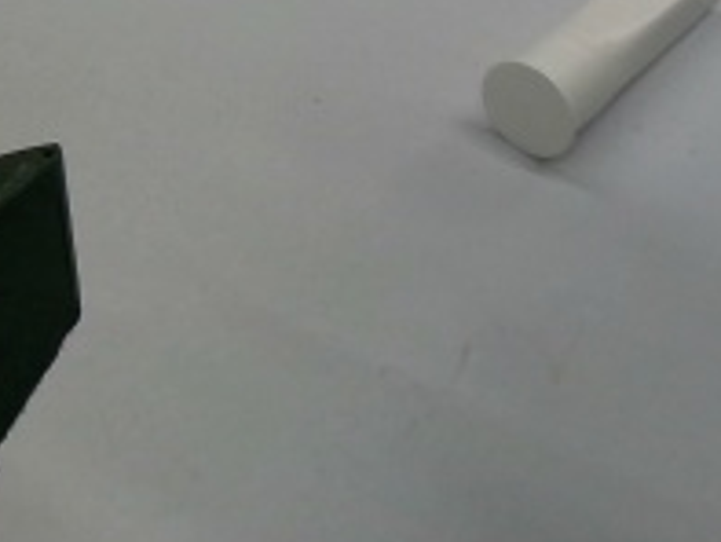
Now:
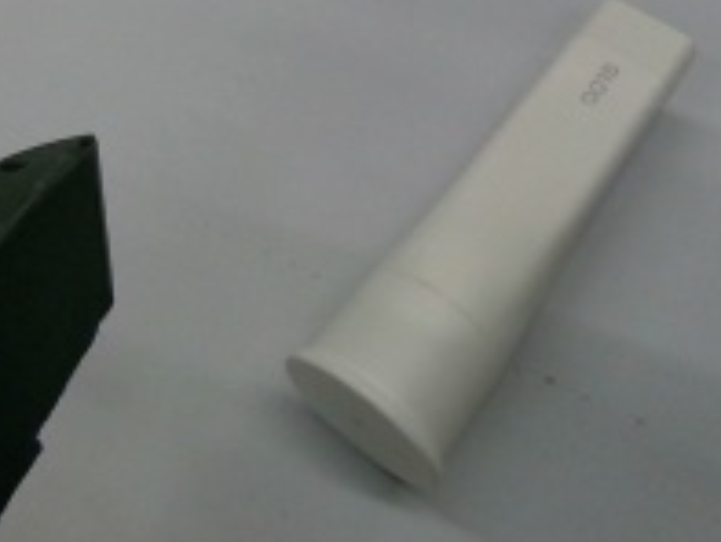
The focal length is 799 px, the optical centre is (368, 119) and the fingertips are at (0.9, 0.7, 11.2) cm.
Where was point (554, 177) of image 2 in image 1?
[643, 4]
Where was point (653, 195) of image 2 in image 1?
[706, 51]
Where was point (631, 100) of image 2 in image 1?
out of view
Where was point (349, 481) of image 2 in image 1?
[512, 163]
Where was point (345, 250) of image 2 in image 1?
[514, 39]
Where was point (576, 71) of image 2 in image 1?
out of view
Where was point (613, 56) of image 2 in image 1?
out of view
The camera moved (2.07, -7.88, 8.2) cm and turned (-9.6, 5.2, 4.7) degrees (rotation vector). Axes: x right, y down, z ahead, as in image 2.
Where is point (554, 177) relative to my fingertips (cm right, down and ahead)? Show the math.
Match in image 1: (643, 4)
Lens distortion: small
Corrected for the turn = (643, 4) rotated by (9.6, -5.2, -4.7) degrees = (558, -152)
Disparity in y = -152 - 177 = -329 px
Pixels from centre = -152 - 119 = -271 px
Depth = (focal length · move down - pixels from centre · move ahead) / disparity = (799 · (-7.88) - (-271) · 8.2) / (-329) = (-6296.12 - (-2222.2)) / (-329) = -4073.92 / (-329) = 12.4 cm
Right of the camera = (x - centre x) · depth / focal length = (554 - 368) · 12.4 / 799 = 2.9 cm
Down from the camera = (y - centre y) · depth / focal length = (177 - 119) · 12.4 / 799 = 0.9 cm
Offset = (right, down, depth) - fingertips = (2.9, 0.9, 12.4) - (0.9, 0.7, 11.2) = (2.0, 0.2, 1.2) cm
Between the fingers? maybe
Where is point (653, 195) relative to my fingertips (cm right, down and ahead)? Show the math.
Match in image 1: (706, 51)
Lens distortion: small
Corrected for the turn = (706, 51) rotated by (9.6, -5.2, -4.7) degrees = (620, -107)
Disparity in y = -107 - 195 = -302 px
Pixels from centre = -107 - 119 = -226 px
Depth = (focal length · move down - pixels from centre · move ahead) / disparity = (799 · (-7.88) - (-226) · 8.2) / (-302) = (-6296.12 - (-1853.2)) / (-302) = -4442.92 / (-302) = 14.7 cm
Right of the camera = (x - centre x) · depth / focal length = (653 - 368) · 14.7 / 799 = 5.2 cm
Down from the camera = (y - centre y) · depth / focal length = (195 - 119) · 14.7 / 799 = 1.4 cm
Offset = (right, down, depth) - fingertips = (5.2, 1.4, 14.7) - (0.9, 0.7, 11.2) = (4.3, 0.7, 3.5) cm
Between the fingers? no
